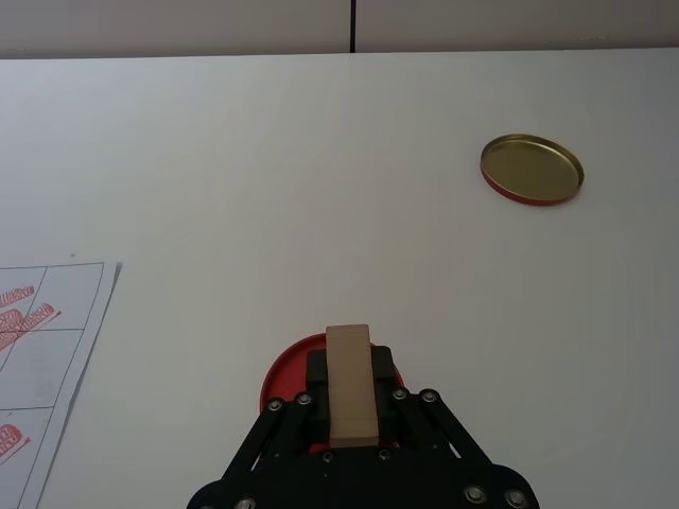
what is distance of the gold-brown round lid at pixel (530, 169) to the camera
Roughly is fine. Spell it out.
twenty-seven centimetres
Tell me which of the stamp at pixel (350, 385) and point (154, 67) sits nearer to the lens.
the stamp at pixel (350, 385)
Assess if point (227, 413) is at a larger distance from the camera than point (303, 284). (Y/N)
N
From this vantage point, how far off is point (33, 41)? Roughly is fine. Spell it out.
thirty-four centimetres
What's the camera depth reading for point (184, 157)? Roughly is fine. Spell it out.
twenty-eight centimetres
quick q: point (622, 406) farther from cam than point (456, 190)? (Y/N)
N
